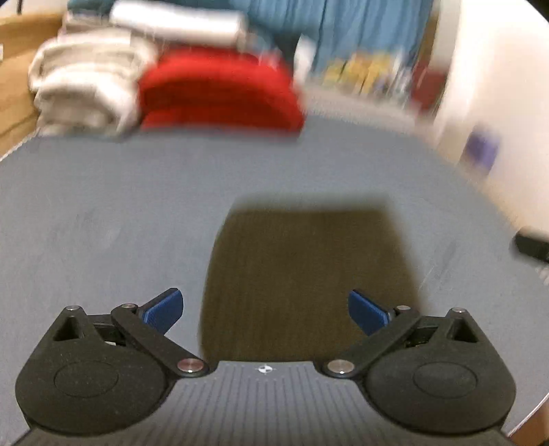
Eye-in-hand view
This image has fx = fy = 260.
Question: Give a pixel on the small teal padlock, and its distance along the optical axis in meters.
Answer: No small teal padlock in this image.

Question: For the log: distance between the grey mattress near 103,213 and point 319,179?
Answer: 0.517 m.

